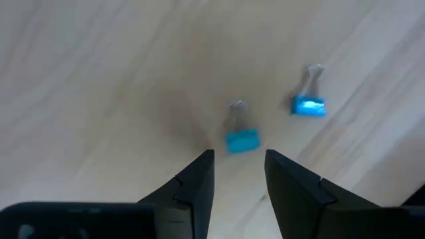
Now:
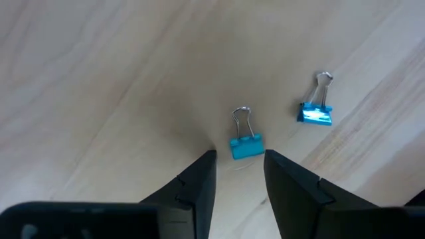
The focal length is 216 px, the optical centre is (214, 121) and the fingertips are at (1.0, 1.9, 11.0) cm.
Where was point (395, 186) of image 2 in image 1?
[394, 181]
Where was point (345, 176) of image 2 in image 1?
[343, 170]
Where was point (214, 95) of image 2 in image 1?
[208, 90]
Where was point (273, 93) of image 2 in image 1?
[266, 87]
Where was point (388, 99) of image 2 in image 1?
[381, 89]
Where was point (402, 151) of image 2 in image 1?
[398, 142]
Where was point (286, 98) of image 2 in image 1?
[280, 91]
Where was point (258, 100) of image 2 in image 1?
[252, 95]
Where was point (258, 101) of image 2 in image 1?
[252, 95]
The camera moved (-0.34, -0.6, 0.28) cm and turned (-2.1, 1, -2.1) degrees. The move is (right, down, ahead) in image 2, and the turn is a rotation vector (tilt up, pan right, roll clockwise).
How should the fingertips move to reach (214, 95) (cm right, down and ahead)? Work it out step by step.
In image 1: (208, 90)
Lens distortion: small
Without the rotation = (208, 90) rotated by (2.1, -1, 2.1) degrees = (205, 82)
Parallax in y = 82 - 95 = -13 px
Pixels from centre = 82 - 121 = -39 px
Depth = (focal length * move down - pixels from centre * move ahead) / parallax = (216 * (-0.6) - (-39) * 0.28) / (-13) = (-129.6 - (-10.92)) / (-13) = -118.68 / (-13) = 9.1 cm
Right of the camera = (x - centre x) * depth / focal length = (214 - 214) * 9.1 / 216 = 0.0 cm
Down from the camera = (y - centre y) * depth / focal length = (95 - 121) * 9.1 / 216 = -1.1 cm
Offset = (right, down, depth) - fingertips = (0.0, -1.1, 9.1) - (1.0, 1.9, 11.0) = (-1.0, -3.0, -1.9) cm
Would the fingertips close on that exact spot? no
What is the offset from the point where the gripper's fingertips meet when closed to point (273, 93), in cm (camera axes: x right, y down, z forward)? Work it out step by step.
In image 1: (266, 87)
Lens distortion: small
Without the rotation = (266, 87) rotated by (2.1, -1, 2.1) degrees = (264, 81)
Parallax in y = 81 - 93 = -12 px
Pixels from centre = 81 - 121 = -40 px
Depth = (focal length * move down - pixels from centre * move ahead) / parallax = (216 * (-0.6) - (-40) * 0.28) / (-12) = (-129.6 - (-11.2)) / (-12) = -118.4 / (-12) = 9.9 cm
Right of the camera = (x - centre x) * depth / focal length = (273 - 214) * 9.9 / 216 = 2.7 cm
Down from the camera = (y - centre y) * depth / focal length = (93 - 121) * 9.9 / 216 = -1.3 cm
Offset = (right, down, depth) - fingertips = (2.7, -1.3, 9.9) - (1.0, 1.9, 11.0) = (1.7, -3.2, -1.1) cm
Would the fingertips close on that exact spot? no
